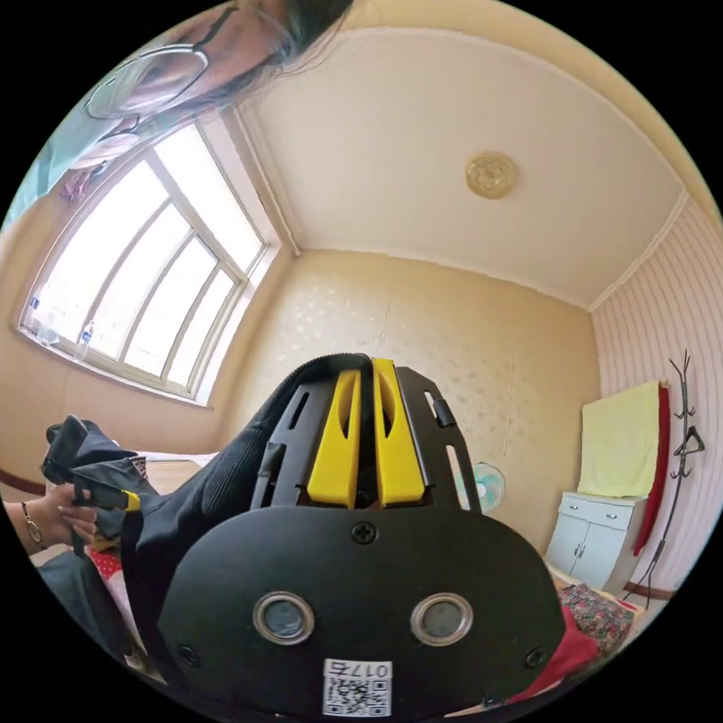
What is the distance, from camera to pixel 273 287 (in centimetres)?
273.8

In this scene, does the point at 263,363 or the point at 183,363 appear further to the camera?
the point at 263,363

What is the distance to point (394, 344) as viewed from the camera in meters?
2.344

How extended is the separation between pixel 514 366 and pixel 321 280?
2.594 metres

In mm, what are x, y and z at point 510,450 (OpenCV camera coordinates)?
(1518, 899, 1811)

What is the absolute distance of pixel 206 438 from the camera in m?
1.880

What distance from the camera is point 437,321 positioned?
235.3cm

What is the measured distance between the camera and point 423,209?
204.5 cm

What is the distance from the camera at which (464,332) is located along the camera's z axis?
2270 millimetres

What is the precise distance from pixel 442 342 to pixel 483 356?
0.481 m

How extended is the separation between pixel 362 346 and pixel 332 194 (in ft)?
6.129

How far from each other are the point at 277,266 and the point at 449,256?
231.6cm

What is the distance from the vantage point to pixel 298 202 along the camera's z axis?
2.344 m

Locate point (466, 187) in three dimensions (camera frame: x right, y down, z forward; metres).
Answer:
(1.046, -1.734, 1.627)

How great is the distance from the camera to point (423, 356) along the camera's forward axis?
7.373ft

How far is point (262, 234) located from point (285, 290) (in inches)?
35.28

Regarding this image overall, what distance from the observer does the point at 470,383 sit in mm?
2088

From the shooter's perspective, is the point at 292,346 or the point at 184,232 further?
the point at 292,346

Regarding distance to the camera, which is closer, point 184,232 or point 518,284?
point 184,232

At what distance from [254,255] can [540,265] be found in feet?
12.208

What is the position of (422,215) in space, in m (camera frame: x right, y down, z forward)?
(0.699, -1.669, 2.117)
